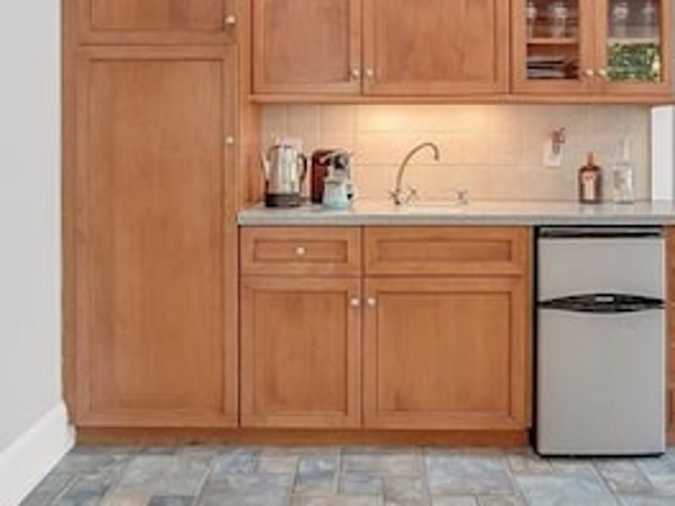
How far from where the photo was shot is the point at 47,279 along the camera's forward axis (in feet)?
10.6

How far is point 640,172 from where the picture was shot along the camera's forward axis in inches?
149

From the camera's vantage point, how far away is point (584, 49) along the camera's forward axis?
11.2 feet

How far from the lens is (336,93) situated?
3483mm

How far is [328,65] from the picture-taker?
3.48 m

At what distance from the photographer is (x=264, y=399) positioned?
134 inches

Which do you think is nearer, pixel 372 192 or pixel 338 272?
pixel 338 272

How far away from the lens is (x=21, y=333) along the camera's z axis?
3030 millimetres

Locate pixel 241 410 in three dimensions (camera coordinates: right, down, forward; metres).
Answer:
(-0.36, 0.59, 3.40)

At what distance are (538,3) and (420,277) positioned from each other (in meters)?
1.28

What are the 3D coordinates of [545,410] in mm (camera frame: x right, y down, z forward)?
(796, 583, 3237)

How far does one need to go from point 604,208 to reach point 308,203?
1.28 m

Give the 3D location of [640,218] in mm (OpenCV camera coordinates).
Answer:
(1161, -134, 3143)

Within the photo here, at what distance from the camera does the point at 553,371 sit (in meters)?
3.22

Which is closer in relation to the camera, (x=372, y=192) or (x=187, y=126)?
(x=187, y=126)

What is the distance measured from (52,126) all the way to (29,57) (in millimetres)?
318

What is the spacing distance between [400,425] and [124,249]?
4.13 feet

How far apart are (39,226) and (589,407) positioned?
6.97 feet

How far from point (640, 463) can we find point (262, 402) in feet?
4.75

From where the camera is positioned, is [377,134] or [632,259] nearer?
[632,259]

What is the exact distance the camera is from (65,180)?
3.31 m
